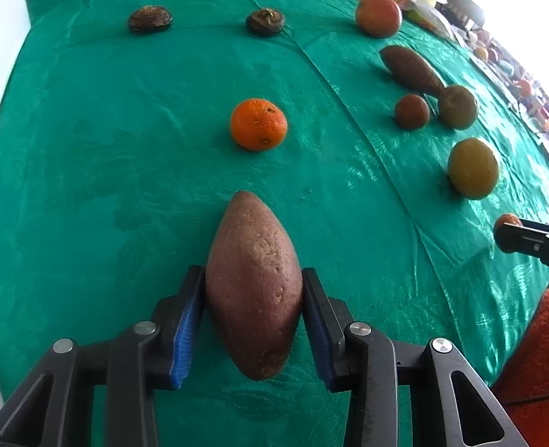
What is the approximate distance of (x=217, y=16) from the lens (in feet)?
0.810

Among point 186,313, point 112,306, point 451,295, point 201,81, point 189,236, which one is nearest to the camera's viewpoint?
point 186,313

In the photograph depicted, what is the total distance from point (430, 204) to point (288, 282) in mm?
144

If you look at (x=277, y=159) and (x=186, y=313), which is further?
(x=277, y=159)

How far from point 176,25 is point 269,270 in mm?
268

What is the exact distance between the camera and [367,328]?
0.264ft

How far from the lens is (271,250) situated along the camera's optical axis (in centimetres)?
10.1

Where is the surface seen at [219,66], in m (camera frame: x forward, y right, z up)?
(0.202, -0.043, 0.128)

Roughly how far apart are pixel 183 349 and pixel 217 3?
366 mm

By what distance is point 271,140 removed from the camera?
0.513ft

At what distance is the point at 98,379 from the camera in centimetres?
6.1

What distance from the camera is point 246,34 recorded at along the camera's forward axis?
237mm

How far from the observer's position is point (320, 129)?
0.191 metres

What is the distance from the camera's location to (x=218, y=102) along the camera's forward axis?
0.181 metres

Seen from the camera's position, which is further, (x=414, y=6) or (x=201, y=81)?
(x=414, y=6)

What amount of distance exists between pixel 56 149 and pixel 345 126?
0.204 metres

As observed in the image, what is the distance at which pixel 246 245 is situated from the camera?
0.098 metres

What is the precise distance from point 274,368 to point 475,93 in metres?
0.489

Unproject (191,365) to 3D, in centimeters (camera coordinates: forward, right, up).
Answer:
(10.9, -3.5, -6.3)

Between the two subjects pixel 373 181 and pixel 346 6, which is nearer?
pixel 373 181

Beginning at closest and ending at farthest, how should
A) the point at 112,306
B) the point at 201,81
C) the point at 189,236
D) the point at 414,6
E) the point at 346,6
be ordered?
the point at 112,306 → the point at 189,236 → the point at 201,81 → the point at 346,6 → the point at 414,6

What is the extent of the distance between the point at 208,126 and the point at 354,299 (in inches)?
5.30

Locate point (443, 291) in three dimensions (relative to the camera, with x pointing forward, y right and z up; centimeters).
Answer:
(15.6, 10.9, -4.5)
